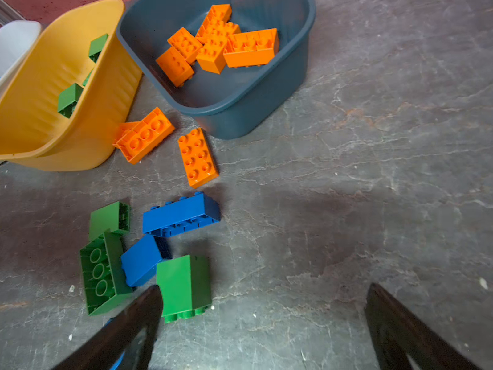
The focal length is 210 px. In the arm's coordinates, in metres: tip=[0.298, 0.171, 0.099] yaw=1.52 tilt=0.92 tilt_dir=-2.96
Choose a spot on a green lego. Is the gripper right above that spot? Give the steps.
Green lego: pixel (183, 274)
Spot straight below the gripper: (290, 289)
Gap right in the picture ≈ -0.080 m
Gap up in the picture ≈ 0.011 m
Picture right, in the arm's axes = (cos(yaw), sin(yaw)) = (cos(1.52), sin(1.52)) = (0.051, 0.999)
Picture up, in the arm's axes = (-sin(yaw), cos(yaw)) = (-0.999, 0.051)
Move = gap right × picture right + gap up × picture up = -0.080 × (0.051, 0.999) + 0.011 × (-0.999, 0.051) = (-0.015, -0.079) m
New position = tip + move = (0.298, 0.171) + (-0.015, -0.079) = (0.283, 0.092) m
Length of the move = √((-0.015)² + (-0.079)²) = 0.080 m
Lined up (within 0.02 m)? 0.080 ≥ 0.02, so no
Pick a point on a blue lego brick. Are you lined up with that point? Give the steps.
Blue lego brick: pixel (191, 213)
Spot straight below the gripper: (290, 289)
Gap right in the picture ≈ -0.078 m
Gap up in the picture ≈ 0.057 m
Picture right, in the arm's axes = (cos(yaw), sin(yaw)) = (cos(1.52), sin(1.52)) = (0.051, 0.999)
Picture up, in the arm's axes = (-sin(yaw), cos(yaw)) = (-0.999, 0.051)
Move = gap right × picture right + gap up × picture up = -0.078 × (0.051, 0.999) + 0.057 × (-0.999, 0.051) = (-0.061, -0.075) m
New position = tip + move = (0.298, 0.171) + (-0.061, -0.075) = (0.237, 0.096) m
Length of the move = √((-0.061)² + (-0.075)²) = 0.097 m
Lined up (within 0.02 m)? 0.097 ≥ 0.02, so no
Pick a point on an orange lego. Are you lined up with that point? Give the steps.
Orange lego: pixel (201, 172)
Spot straight below the gripper: (290, 289)
Gap right in the picture ≈ -0.086 m
Gap up in the picture ≈ 0.106 m
Picture right, in the arm's axes = (cos(yaw), sin(yaw)) = (cos(1.52), sin(1.52)) = (0.051, 0.999)
Picture up, in the arm's axes = (-sin(yaw), cos(yaw)) = (-0.999, 0.051)
Move = gap right × picture right + gap up × picture up = -0.086 × (0.051, 0.999) + 0.106 × (-0.999, 0.051) = (-0.110, -0.081) m
New position = tip + move = (0.298, 0.171) + (-0.110, -0.081) = (0.188, 0.090) m
Length of the move = √((-0.110)² + (-0.081)²) = 0.137 m
Lined up (within 0.02 m)? 0.137 ≥ 0.02, so no
